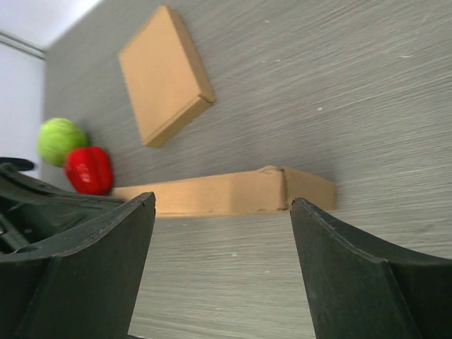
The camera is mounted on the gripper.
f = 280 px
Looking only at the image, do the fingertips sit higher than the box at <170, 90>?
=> no
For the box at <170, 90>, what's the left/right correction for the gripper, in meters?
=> left 0.084 meters
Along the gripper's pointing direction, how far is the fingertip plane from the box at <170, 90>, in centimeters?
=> ~27.9 centimeters
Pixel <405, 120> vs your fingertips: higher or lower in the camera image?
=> higher
